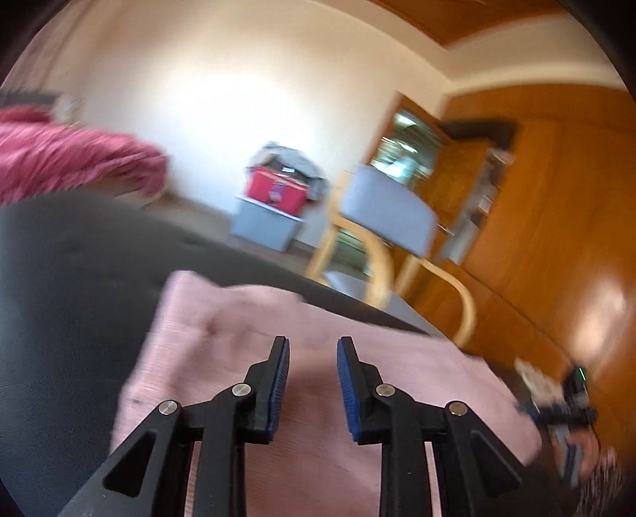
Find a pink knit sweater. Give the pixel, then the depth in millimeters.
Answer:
(222, 317), 208 millimeters

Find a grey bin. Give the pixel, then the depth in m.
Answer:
[266, 224], 2.054 m

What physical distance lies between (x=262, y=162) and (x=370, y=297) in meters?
1.72

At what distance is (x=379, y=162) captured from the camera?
239.3 centimetres

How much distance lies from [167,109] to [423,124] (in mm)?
2713

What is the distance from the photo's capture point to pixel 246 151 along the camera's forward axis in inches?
80.96

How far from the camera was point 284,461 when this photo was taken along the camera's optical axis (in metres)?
0.12

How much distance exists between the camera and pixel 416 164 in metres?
2.48

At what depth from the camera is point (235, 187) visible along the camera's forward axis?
2.20m

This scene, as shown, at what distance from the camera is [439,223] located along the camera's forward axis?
2112mm

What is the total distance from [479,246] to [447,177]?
118.6cm

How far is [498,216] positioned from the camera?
4.127 feet

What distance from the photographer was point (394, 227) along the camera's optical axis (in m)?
0.91

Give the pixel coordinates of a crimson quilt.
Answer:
(59, 158)

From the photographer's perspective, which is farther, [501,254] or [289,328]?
[501,254]

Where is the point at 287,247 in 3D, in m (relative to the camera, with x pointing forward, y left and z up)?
(2.321, 0.240, 0.296)

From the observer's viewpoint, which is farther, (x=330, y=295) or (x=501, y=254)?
(x=501, y=254)

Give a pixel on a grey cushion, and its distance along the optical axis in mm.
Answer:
(390, 214), 883 mm

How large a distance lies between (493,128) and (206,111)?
267.7 centimetres

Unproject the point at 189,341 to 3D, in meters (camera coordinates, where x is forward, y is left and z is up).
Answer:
(0.164, 0.093, -0.047)

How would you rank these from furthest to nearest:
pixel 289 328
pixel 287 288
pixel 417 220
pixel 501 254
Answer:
1. pixel 501 254
2. pixel 417 220
3. pixel 287 288
4. pixel 289 328
